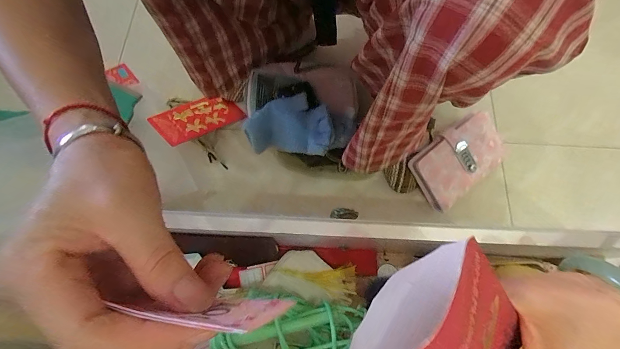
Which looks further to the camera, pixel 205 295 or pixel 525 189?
pixel 525 189

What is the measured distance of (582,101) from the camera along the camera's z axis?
0.613 meters

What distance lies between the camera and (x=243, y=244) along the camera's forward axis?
330mm

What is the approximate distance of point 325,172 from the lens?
0.548 m

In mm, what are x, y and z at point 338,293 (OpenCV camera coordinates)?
(30, 125, 314)

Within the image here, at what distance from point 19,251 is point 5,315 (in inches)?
16.67

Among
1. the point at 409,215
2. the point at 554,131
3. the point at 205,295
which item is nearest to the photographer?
the point at 205,295

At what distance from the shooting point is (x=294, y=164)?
554mm

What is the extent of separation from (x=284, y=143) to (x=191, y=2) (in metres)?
0.225

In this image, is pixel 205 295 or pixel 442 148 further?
pixel 442 148

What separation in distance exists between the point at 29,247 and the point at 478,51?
25.2 cm

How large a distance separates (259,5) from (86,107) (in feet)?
0.902

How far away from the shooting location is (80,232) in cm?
12.9

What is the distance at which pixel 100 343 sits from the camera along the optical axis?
0.108 m

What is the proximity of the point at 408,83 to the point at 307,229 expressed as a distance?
0.475ft

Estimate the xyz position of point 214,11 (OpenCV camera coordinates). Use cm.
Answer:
(-12.8, -21.7, 39.6)

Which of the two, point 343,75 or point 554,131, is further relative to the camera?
point 554,131

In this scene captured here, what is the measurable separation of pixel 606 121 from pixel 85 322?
34.47 inches

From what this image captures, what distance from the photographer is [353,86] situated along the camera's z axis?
550mm

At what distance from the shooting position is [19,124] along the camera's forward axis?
0.486m

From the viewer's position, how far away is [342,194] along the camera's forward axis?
0.542 metres

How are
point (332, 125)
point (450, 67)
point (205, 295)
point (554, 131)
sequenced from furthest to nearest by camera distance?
point (554, 131), point (332, 125), point (450, 67), point (205, 295)

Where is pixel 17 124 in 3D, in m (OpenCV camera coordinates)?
(-0.477, -0.082, 0.483)
